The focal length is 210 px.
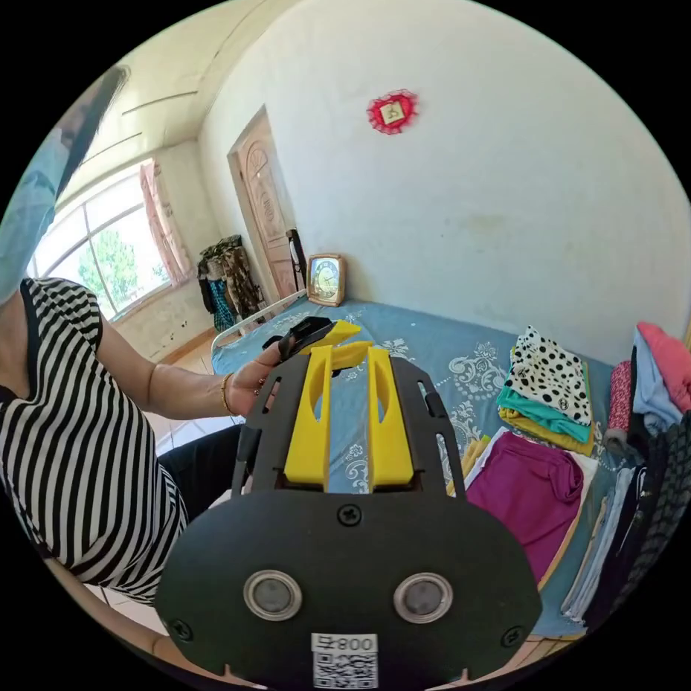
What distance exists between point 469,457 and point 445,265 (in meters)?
0.843

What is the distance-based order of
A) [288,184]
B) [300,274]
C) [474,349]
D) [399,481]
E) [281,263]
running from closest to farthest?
[399,481]
[474,349]
[288,184]
[300,274]
[281,263]

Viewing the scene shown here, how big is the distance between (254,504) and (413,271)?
1.171m

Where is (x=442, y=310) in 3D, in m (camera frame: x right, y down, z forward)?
(0.519, -0.191, 1.049)

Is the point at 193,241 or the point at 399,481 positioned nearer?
the point at 399,481

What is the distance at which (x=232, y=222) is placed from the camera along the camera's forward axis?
7.517ft

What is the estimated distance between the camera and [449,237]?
821 millimetres

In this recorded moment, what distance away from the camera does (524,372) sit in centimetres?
48.1

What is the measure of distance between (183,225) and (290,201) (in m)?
2.290

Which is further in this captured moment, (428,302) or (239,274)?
(239,274)

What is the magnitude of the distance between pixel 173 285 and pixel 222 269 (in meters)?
1.088

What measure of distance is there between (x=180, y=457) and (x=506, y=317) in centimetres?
137.3

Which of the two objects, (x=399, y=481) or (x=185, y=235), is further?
(x=185, y=235)

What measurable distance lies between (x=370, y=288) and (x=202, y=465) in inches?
49.85

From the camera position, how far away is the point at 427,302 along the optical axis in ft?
3.570

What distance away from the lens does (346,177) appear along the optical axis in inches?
38.72

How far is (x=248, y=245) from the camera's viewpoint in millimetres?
2289

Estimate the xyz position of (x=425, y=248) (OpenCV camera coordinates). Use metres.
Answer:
(0.392, -0.481, 0.937)

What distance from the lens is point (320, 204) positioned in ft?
4.056

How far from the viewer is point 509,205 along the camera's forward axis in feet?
1.821

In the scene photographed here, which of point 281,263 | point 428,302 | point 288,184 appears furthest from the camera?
point 281,263

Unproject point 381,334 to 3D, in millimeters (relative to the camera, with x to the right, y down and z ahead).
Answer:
(178, -57, 1030)

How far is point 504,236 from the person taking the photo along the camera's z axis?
2.102 feet
